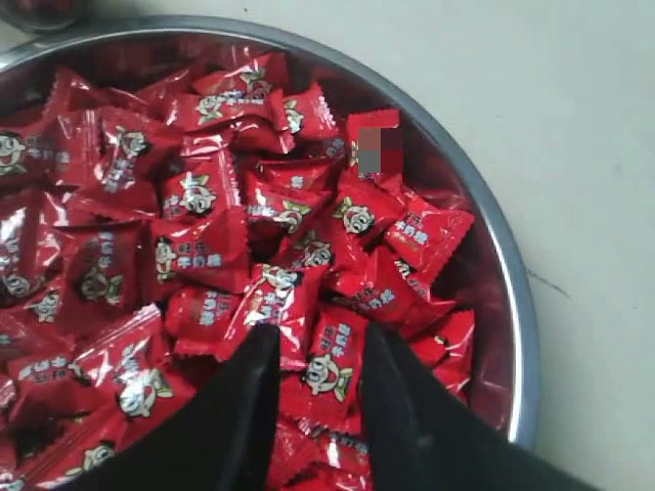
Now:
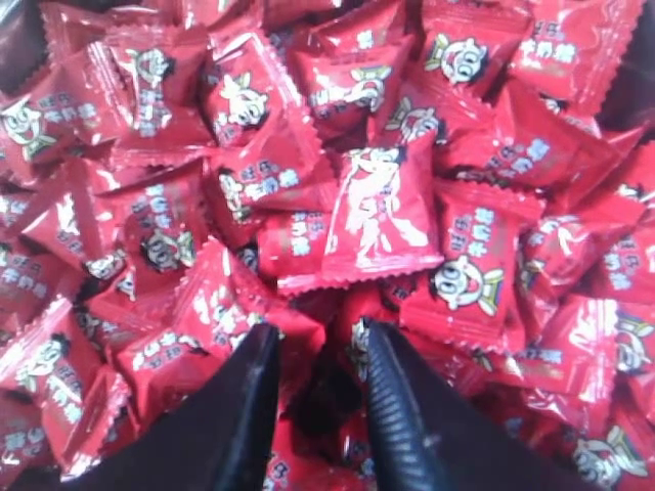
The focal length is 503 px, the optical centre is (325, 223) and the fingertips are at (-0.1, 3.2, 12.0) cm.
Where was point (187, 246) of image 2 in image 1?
[115, 287]
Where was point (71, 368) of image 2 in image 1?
out of view
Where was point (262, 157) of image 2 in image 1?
[199, 239]
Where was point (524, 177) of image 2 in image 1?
[374, 312]
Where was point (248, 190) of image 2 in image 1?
[180, 260]
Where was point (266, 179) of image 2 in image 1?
[197, 256]
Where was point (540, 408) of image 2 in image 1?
[345, 487]
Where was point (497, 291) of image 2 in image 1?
[347, 383]
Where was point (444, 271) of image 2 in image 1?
[313, 364]
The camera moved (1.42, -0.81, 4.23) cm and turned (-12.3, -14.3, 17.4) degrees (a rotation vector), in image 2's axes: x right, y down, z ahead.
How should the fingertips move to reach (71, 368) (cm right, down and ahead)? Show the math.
Same point in image 1: out of view, so can't triangulate
Estimated depth: about 13.8 cm
Right of the camera = (x - centre x) * depth / focal length = (71 - 325) * 13.8 / 503 = -7.0 cm
Down from the camera = (y - centre y) * depth / focal length = (368 - 223) * 13.8 / 503 = 4.0 cm
From the fingertips = (right, down, depth) - fingertips = (-7.0, 4.0, 13.8) - (-0.1, 3.2, 12.0) = (-6.9, 0.8, 1.8) cm
Is that point where the fingertips would close? no
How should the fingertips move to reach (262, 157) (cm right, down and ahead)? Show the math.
Same point in image 1: (199, 239)
Lens distortion: small
Without the rotation = (199, 239) rotated by (12.3, 14.3, -17.4) degrees = (319, 150)
Parallax in x = 319 - 262 = 57 px
Pixels from centre = 319 - 325 = -6 px
Depth = (focal length * move right - pixels from centre * move ahead) / parallax = (503 * 1.42 - (-6) * 4.23) / 57 = (714.26 - (-25.38)) / 57 = 739.64 / 57 = 13.0 cm
Right of the camera = (x - centre x) * depth / focal length = (262 - 325) * 13.0 / 503 = -1.6 cm
Down from the camera = (y - centre y) * depth / focal length = (157 - 223) * 13.0 / 503 = -1.7 cm
From the fingertips = (right, down, depth) - fingertips = (-1.6, -1.7, 13.0) - (-0.1, 3.2, 12.0) = (-1.5, -4.9, 1.0) cm
Is that point where the fingertips would close? no
